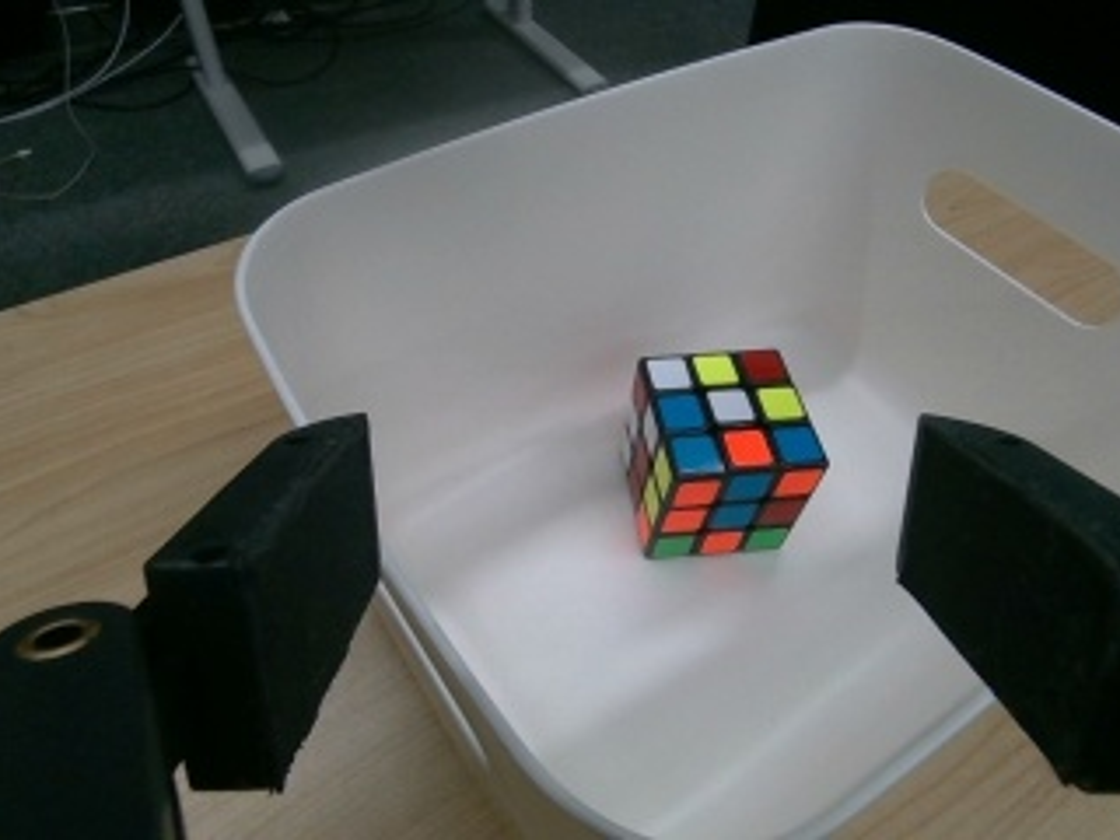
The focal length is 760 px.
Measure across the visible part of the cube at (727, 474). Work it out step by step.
True size ~ 7.7 cm
Edges: (718, 351), (734, 550)
Size in the image = sqrt((734 - 718)**2 + (550 - 351)**2) = 200 px
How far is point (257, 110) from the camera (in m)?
1.612
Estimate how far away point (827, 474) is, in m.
0.331
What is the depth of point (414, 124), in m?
1.625
